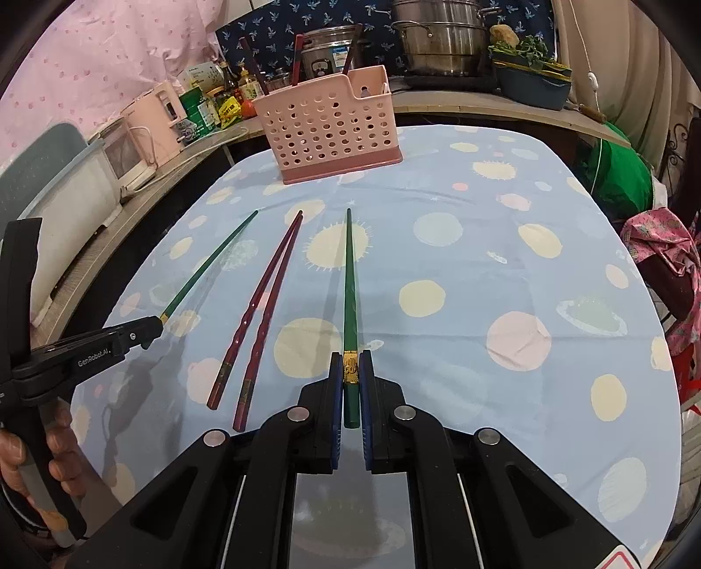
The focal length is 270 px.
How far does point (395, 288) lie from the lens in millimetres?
210

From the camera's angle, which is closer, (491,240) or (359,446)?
(359,446)

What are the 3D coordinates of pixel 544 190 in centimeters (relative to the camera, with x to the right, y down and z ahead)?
(23.6, -12.7, 25.3)

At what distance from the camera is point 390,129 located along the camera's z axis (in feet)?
1.048

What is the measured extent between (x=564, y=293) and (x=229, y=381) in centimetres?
27.3

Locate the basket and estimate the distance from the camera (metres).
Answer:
(331, 127), 0.312 metres

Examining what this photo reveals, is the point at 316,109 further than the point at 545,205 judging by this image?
Yes

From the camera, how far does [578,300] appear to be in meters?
0.161

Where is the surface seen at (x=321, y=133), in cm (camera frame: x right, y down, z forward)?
(-4.1, -21.7, 31.9)

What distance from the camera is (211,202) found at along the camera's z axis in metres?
0.425

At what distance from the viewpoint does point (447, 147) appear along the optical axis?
0.363 metres

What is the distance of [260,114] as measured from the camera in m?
0.299

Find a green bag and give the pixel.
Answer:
(622, 180)

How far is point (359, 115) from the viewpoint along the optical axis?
0.300 m

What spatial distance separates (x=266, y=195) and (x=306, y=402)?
36.0 centimetres

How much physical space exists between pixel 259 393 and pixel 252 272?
13.4 cm

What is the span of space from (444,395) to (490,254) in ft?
0.419

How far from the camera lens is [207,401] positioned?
177mm

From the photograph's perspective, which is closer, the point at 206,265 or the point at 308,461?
the point at 308,461
